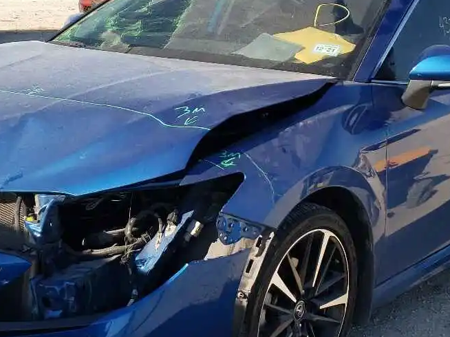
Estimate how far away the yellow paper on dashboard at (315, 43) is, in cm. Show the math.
Edge pixels: (274, 34), (355, 45)
True size ≈ 33.4 cm
Size in the image = √((355 - 274)² + (45 - 34)²) = 82 px
Focal length ≈ 880 px
Distance = focal length × true size / size in the image = 880 × 33.4 / 82 = 358.4 cm
